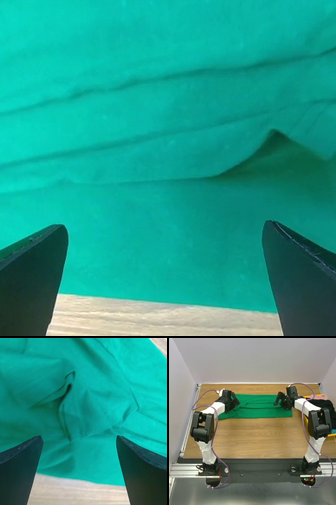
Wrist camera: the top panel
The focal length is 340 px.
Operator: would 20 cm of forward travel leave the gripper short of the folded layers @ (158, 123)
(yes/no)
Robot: No
